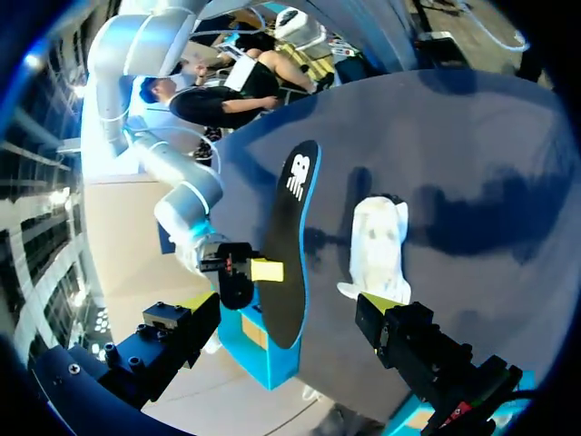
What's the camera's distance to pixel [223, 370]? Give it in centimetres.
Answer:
Around 159.6 cm.
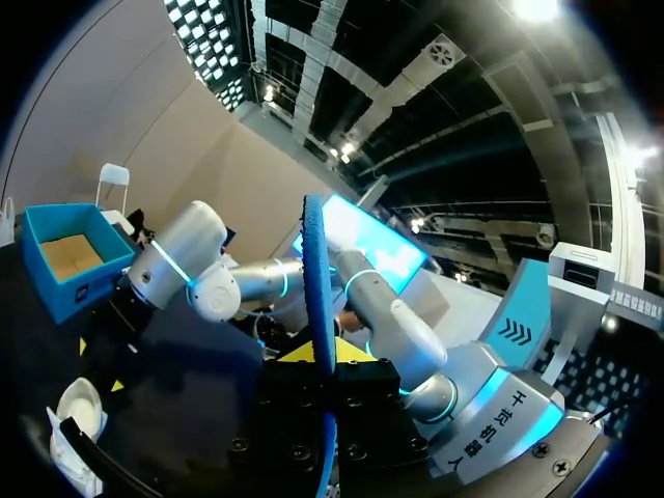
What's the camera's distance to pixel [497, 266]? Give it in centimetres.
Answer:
Around 637.9 cm.
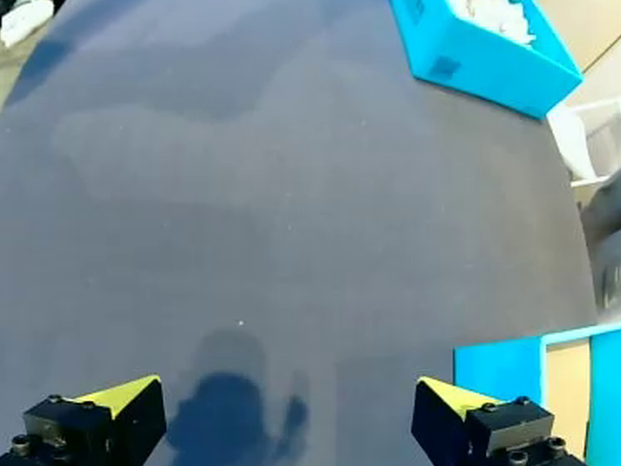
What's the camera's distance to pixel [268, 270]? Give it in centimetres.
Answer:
Around 36.0 cm.
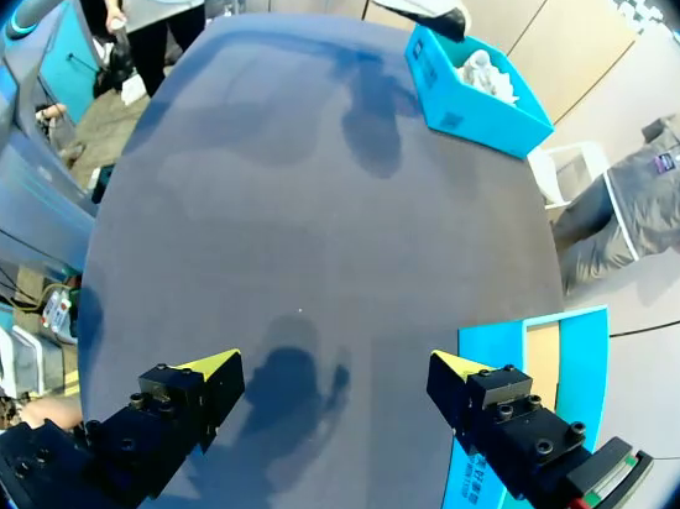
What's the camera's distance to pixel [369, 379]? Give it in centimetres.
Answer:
Around 32.8 cm.
